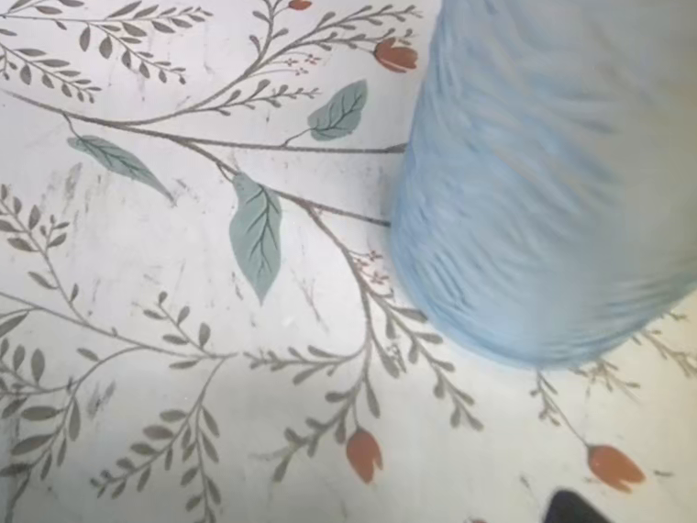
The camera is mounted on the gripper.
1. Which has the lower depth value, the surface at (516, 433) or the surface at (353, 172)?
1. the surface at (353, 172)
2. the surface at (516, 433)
2
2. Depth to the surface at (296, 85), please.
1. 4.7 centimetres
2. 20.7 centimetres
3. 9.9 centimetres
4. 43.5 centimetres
2
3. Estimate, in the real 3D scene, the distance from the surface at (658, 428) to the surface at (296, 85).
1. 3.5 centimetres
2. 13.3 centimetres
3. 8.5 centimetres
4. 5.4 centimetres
2
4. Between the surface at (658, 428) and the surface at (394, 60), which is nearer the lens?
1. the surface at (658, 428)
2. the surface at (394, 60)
1
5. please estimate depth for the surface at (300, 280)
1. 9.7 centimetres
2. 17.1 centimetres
2
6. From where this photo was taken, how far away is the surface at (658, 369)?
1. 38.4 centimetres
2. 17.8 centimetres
2
